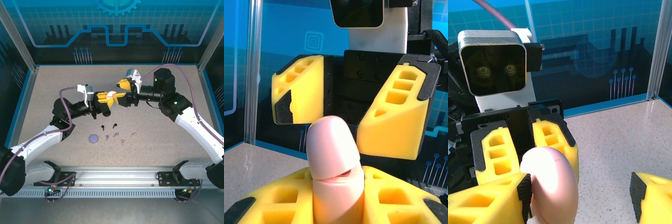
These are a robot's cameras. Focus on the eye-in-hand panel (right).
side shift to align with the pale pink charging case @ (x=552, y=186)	left 1.4 cm
